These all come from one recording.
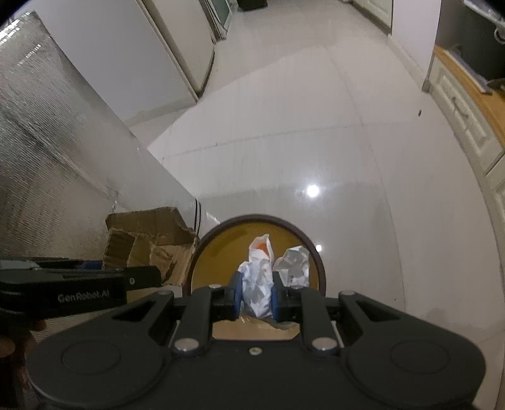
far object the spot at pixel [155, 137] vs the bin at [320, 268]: The spot at pixel [155, 137].
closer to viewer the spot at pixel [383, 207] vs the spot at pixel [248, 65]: The spot at pixel [383, 207].
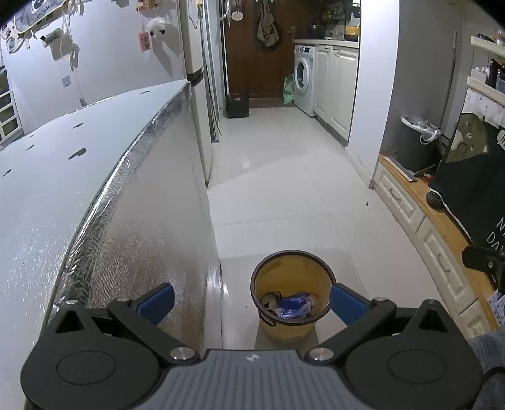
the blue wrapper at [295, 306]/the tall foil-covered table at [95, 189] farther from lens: The blue wrapper.
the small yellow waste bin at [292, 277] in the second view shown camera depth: 79.2 cm.
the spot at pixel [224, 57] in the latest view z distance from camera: 221.8 cm.
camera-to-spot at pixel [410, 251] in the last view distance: 101.4 cm.
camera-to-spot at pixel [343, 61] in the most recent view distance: 136.5 cm.
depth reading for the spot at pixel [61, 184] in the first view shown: 25.5 cm.
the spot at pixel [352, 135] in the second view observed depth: 151.2 cm.
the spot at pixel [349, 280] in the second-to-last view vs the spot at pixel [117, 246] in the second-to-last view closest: The spot at pixel [117, 246] in the second-to-last view.
